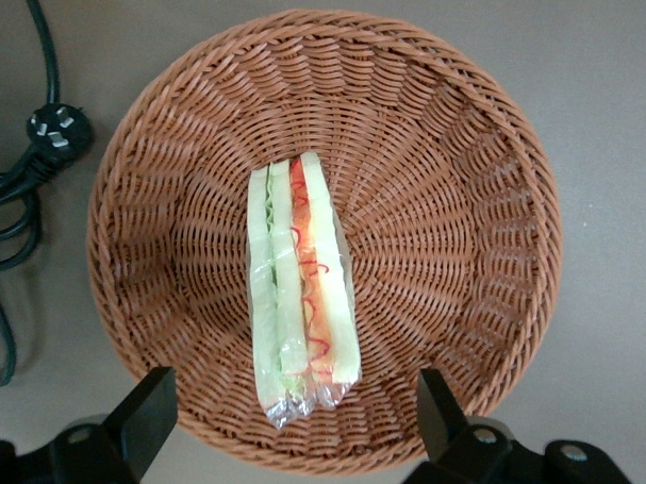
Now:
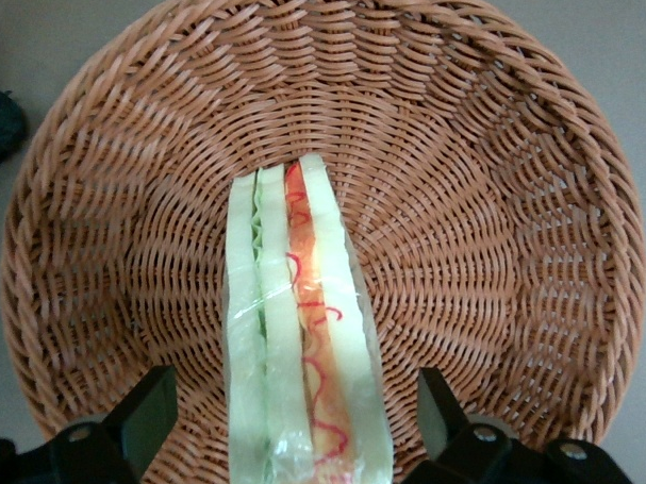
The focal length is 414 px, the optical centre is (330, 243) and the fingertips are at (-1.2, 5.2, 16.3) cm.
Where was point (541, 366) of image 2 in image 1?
[490, 312]
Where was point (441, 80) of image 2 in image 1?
[408, 92]
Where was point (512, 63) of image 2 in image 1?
[456, 83]
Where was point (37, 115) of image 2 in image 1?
[101, 125]
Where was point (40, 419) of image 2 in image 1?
[118, 348]
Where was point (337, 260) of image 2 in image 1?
[327, 231]
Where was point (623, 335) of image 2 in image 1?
[543, 286]
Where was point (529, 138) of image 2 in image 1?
[476, 136]
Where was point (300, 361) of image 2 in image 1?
[300, 300]
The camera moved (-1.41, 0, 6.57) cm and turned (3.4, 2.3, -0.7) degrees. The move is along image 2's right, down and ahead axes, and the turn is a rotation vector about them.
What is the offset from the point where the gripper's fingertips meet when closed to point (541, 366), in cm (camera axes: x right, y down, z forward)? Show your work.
Match in image 1: (490, 312)
Lens distortion: small
Without the rotation = (490, 312) rotated by (-3.4, -2.3, 0.7) degrees = (472, 338)
Disparity in x = 472 - 541 = -69 px
Pixels from centre = 472 - 330 = 142 px
Depth = (focal length * move right - pixels from centre * move ahead) / disparity = (414 * (-1.41) - 142 * 6.57) / (-69) = (-583.74 - 932.94) / (-69) = -1516.68 / (-69) = 22.0 cm
Right of the camera = (x - centre x) * depth / focal length = (541 - 330) * 22.0 / 414 = 11.2 cm
Down from the camera = (y - centre y) * depth / focal length = (366 - 243) * 22.0 / 414 = 6.5 cm
Offset = (right, down, depth) - fingertips = (11.2, 6.5, 22.0) - (-1.2, 5.2, 16.3) = (12.4, 1.3, 5.7) cm
Between the fingers? no
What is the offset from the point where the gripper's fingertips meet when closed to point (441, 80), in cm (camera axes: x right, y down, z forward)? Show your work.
Match in image 1: (408, 92)
Lens distortion: small
Without the rotation = (408, 92) rotated by (-3.4, -2.3, 0.7) degrees = (391, 121)
Disparity in x = 391 - 441 = -50 px
Pixels from centre = 391 - 330 = 61 px
Depth = (focal length * move right - pixels from centre * move ahead) / disparity = (414 * (-1.41) - 61 * 6.57) / (-50) = (-583.74 - 400.77) / (-50) = -984.51 / (-50) = 19.7 cm
Right of the camera = (x - centre x) * depth / focal length = (441 - 330) * 19.7 / 414 = 5.3 cm
Down from the camera = (y - centre y) * depth / focal length = (80 - 243) * 19.7 / 414 = -7.8 cm
Offset = (right, down, depth) - fingertips = (5.3, -7.8, 19.7) - (-1.2, 5.2, 16.3) = (6.5, -13.0, 3.4) cm
Between the fingers? no
